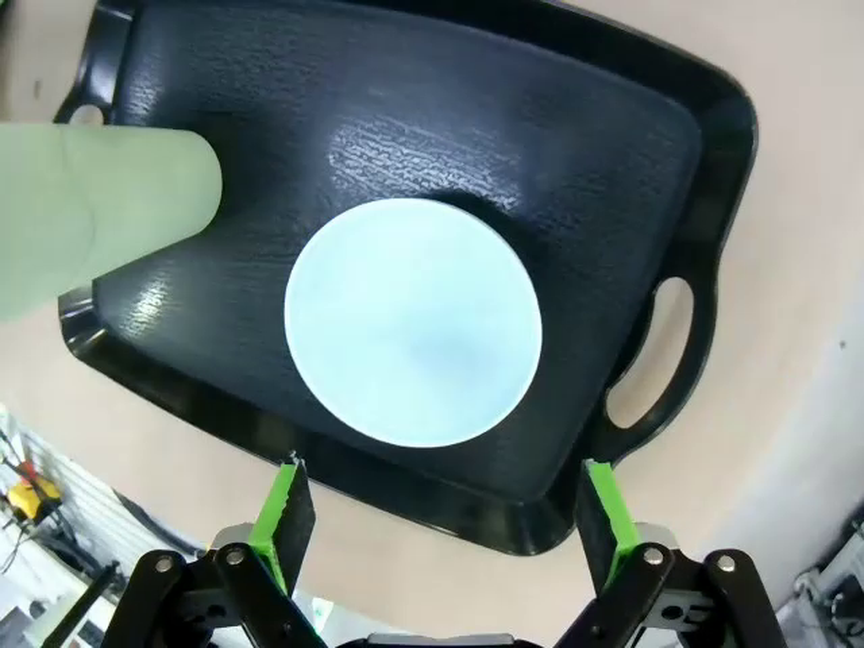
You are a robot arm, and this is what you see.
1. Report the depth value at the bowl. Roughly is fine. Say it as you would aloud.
twenty-one centimetres
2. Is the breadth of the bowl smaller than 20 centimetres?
yes
